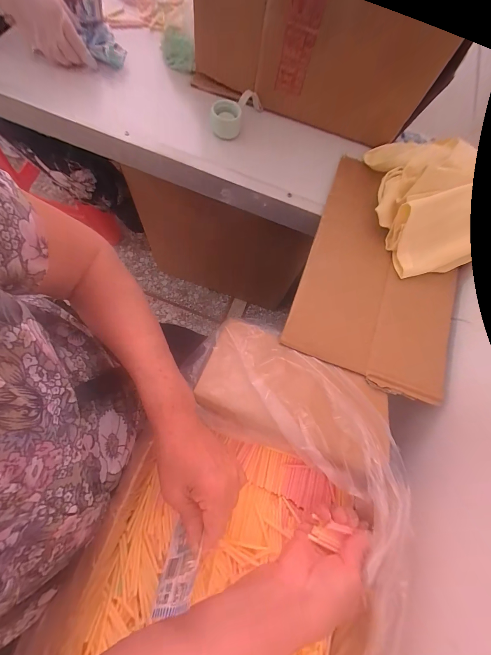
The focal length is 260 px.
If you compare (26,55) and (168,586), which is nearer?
(168,586)

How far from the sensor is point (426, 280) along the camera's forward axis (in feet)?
1.347

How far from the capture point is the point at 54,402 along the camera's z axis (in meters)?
0.212

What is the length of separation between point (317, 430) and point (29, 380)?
0.913 feet

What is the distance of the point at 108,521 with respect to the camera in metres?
0.268

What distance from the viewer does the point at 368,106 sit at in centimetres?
56.8

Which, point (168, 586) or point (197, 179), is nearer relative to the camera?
point (168, 586)

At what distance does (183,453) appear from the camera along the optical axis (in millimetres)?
249

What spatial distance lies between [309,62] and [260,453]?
58.1cm

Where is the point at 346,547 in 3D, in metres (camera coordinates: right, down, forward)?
(0.105, 0.229, 0.276)

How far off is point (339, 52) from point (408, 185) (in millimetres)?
249

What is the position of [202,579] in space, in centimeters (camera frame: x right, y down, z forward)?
(-4.9, 28.9, 30.4)

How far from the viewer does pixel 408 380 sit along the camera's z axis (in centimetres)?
36.5

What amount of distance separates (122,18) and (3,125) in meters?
0.330

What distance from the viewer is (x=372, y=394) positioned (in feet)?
1.162

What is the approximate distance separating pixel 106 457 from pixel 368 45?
71.0 centimetres

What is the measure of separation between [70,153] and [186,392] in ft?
2.155

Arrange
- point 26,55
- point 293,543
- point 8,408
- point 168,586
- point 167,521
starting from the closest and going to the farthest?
1. point 8,408
2. point 168,586
3. point 293,543
4. point 167,521
5. point 26,55

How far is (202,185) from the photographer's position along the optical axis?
45.1 centimetres

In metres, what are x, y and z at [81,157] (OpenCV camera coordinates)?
(-0.376, -0.389, 0.606)

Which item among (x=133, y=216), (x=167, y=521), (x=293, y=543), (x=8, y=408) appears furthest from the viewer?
(x=133, y=216)

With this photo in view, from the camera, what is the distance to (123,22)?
484 millimetres

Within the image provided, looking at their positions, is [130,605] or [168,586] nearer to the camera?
[168,586]
